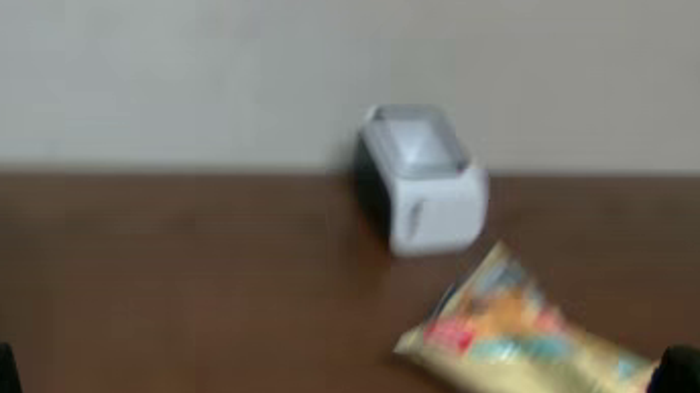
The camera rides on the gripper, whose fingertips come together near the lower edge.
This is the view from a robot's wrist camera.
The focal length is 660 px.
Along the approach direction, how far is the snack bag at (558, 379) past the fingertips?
~211 mm.
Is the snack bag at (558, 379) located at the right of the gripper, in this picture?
Yes.
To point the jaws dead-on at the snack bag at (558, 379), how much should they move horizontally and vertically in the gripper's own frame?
132 mm to the right and 216 mm down.
